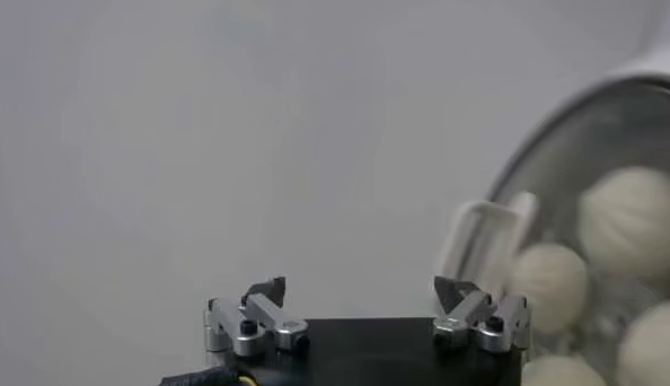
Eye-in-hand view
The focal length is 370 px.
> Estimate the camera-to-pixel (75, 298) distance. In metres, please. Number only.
0.569
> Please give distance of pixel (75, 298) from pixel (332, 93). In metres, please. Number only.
0.506
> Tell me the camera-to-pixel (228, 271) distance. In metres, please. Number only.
0.575
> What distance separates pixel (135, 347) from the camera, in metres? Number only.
0.573
